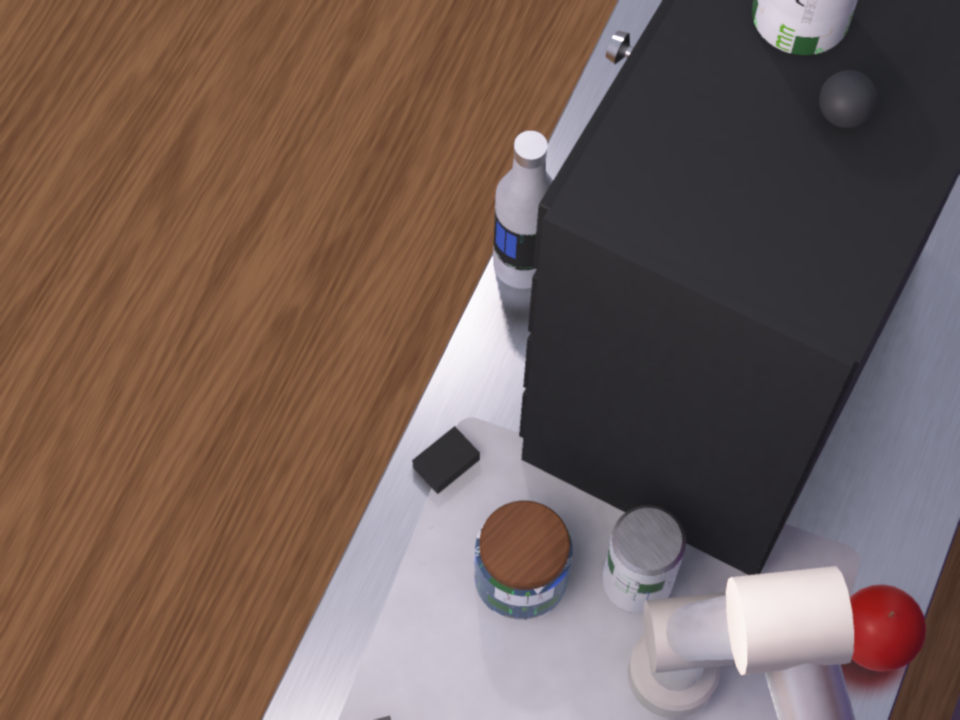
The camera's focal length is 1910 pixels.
- Now find how far the ball located at [848, 99] is from the jar located at [522, 560]. (Unit: meters)
- 0.53 m
- how about the jar located at [522, 560], is it farther than 3.9 m from the camera
- no
- distance camera the ball located at [848, 99]
(Unit: meters)
- 1.41 m
- Which lies at the greater depth: the bottle located at [520, 211] or the point at [396, 423]?
- the point at [396, 423]
- Which of the point at [720, 670] and the point at [899, 31] is at the front, depth-wise?
- the point at [899, 31]
